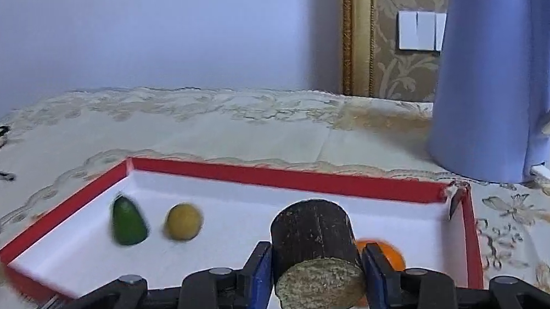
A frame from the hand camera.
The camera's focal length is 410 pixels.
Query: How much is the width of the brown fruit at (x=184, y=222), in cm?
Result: 3 cm.
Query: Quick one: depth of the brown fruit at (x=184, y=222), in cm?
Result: 30 cm.
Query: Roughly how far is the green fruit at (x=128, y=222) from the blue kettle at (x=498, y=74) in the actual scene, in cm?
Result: 36 cm.
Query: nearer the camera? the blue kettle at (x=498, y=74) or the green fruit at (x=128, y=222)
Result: The green fruit.
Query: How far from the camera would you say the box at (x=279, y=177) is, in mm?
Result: 357 mm.
